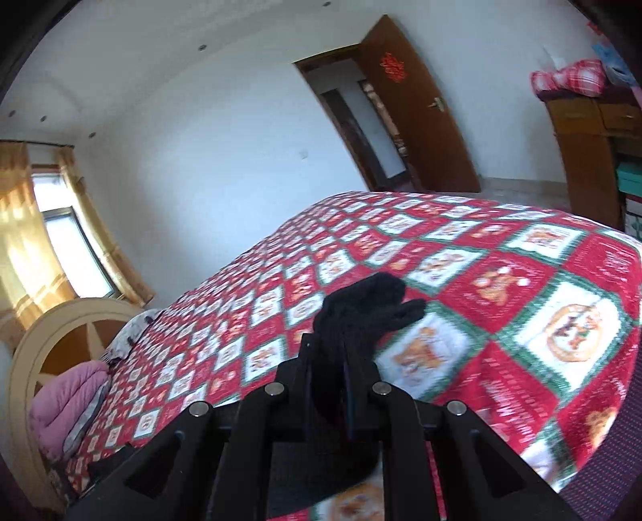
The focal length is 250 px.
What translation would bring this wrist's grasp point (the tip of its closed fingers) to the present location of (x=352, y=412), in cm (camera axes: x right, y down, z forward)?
(0.8, 0.6, -6.2)

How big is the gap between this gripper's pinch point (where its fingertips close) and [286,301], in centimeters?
44.7

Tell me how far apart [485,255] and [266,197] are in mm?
2374

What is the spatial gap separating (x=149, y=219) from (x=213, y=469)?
2.802m

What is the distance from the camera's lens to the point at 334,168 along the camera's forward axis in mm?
2408

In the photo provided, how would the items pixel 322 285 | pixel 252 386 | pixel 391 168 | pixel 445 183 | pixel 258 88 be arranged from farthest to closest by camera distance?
pixel 391 168 → pixel 445 183 → pixel 258 88 → pixel 322 285 → pixel 252 386

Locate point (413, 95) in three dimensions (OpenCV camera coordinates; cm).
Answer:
(90.9, -182.1, 188.1)

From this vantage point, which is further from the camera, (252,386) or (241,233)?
(241,233)

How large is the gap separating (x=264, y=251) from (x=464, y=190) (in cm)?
217.9

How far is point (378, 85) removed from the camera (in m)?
2.202

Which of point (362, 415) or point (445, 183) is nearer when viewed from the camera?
point (362, 415)

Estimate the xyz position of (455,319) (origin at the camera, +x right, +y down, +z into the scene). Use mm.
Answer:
(114, 38, 189)

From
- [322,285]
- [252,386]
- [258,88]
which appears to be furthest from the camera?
[258,88]

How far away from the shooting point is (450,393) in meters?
0.137

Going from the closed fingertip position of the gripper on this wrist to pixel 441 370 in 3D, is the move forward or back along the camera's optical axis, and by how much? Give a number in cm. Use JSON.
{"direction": "forward", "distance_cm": 3.0}

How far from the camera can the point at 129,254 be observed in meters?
2.113

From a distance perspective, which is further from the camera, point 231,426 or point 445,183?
point 445,183

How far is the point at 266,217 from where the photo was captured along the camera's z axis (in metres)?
2.410

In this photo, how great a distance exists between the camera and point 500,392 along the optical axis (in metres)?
0.110

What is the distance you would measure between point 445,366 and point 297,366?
4.99 inches

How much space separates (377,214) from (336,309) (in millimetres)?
650

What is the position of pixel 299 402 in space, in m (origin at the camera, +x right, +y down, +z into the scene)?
(-0.008, 0.041, 0.073)

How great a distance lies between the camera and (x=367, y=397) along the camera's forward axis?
0.238ft

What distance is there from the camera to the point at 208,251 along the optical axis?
2.360 m

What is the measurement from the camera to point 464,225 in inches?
14.02

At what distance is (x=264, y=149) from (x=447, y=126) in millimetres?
1814

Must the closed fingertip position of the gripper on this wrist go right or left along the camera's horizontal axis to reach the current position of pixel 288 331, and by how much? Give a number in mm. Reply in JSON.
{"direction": "left", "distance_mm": 63}
